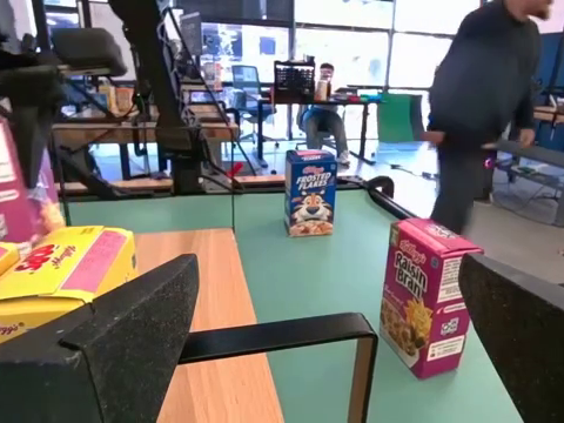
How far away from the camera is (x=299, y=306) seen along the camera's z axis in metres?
0.435

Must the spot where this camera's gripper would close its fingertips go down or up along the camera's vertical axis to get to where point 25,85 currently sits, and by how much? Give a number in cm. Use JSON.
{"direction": "up", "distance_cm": 10.3}

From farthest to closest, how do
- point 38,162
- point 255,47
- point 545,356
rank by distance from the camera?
point 255,47
point 38,162
point 545,356

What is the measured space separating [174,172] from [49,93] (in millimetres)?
468

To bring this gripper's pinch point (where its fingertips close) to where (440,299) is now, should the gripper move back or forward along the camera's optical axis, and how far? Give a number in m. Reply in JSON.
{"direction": "forward", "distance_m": 0.190}

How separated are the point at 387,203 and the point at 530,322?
2.274 feet

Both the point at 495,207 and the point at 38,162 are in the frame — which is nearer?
the point at 38,162

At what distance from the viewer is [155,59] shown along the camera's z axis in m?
0.599

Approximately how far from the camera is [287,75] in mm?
3998

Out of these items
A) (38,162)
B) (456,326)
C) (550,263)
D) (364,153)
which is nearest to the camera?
(38,162)

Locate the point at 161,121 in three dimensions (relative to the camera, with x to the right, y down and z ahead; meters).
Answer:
(-0.206, -0.155, 0.668)

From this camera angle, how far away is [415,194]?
3.643 metres

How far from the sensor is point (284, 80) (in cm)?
401.6

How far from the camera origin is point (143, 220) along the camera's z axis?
2.125 ft

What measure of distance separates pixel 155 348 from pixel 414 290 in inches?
10.92

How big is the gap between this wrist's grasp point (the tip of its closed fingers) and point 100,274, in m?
0.100

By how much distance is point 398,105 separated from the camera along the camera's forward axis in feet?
16.027

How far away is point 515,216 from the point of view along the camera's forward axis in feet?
10.665

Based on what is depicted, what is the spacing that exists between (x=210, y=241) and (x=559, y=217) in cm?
370.2

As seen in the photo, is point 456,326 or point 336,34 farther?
point 336,34

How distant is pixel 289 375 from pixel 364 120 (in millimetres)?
4801

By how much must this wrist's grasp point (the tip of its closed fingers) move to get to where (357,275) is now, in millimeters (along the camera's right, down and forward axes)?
(84, 66, 391)

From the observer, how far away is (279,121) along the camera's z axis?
173.68 inches

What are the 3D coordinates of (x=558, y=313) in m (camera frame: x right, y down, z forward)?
(0.053, 0.019, 0.069)

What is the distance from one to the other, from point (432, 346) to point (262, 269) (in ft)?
0.827

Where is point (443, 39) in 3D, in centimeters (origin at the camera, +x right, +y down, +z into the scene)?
(193.7, -206.3, 446.0)

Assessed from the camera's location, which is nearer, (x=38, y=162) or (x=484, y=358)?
(x=38, y=162)
